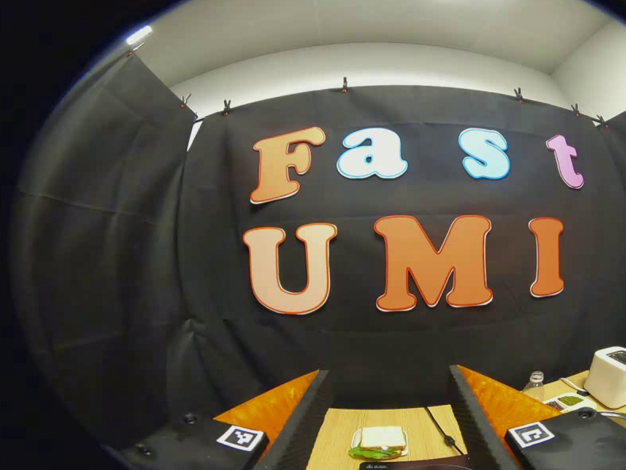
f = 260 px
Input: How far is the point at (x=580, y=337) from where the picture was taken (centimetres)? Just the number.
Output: 42.4
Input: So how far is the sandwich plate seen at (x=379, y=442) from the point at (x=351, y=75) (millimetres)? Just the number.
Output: 1561
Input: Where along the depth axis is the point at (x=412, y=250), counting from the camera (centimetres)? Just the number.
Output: 64.0
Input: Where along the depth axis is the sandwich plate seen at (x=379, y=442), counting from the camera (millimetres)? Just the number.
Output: 381
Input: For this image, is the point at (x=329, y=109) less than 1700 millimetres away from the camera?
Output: yes
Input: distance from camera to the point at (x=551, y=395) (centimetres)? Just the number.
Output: 34.3
